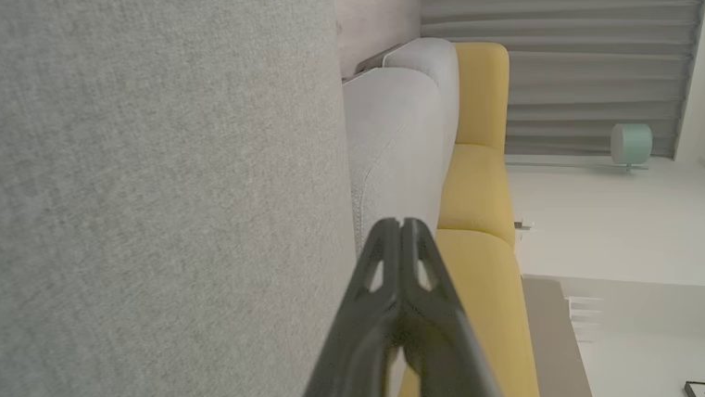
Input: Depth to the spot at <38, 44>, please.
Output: Estimated at 11.7 centimeters.
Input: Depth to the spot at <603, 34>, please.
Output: Estimated at 317.4 centimeters.
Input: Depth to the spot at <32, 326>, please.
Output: Estimated at 12.0 centimeters.
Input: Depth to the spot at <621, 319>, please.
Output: Estimated at 193.2 centimeters.
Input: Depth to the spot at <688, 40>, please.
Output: Estimated at 303.7 centimeters.
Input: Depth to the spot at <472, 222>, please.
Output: Estimated at 179.1 centimeters.
